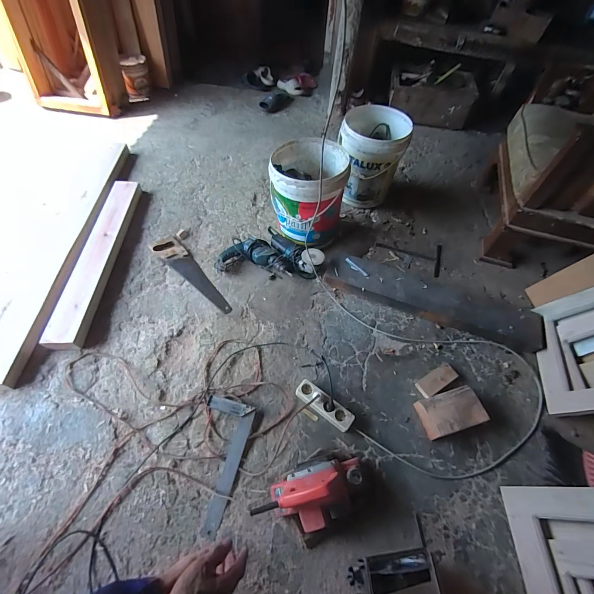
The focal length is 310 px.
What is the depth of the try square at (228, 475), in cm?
92.6
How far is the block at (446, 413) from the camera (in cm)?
100.2
